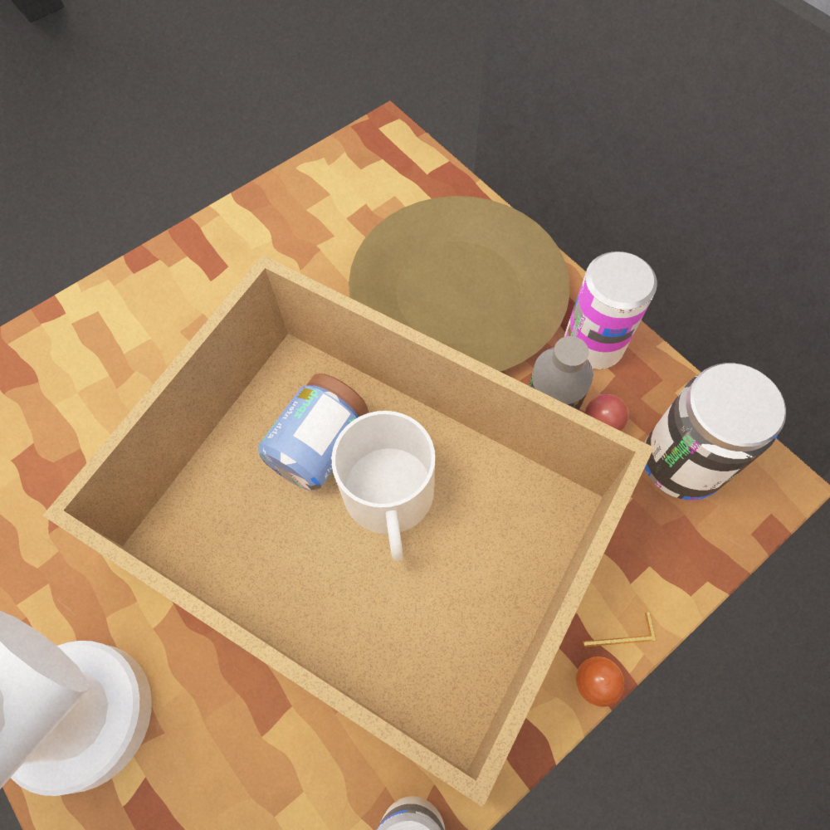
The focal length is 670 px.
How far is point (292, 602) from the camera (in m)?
0.624
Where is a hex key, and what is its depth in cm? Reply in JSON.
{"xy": [626, 640], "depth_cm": 60.3}
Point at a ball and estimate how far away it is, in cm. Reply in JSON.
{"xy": [608, 411], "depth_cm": 65.8}
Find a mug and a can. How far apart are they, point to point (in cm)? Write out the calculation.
Mug: pixel (385, 473), depth: about 67.2 cm
Can: pixel (611, 305), depth: about 61.9 cm
Difference in the image plane: about 26.3 cm
Depth difference = 67.2 - 61.9 = 5.3 cm
Distance = sqrt(difference in the image plane^2 + depth difference^2) = sqrt(26.3^2 + 5.3^2) = 26.8 cm
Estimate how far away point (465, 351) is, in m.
0.729
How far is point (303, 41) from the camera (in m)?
2.065
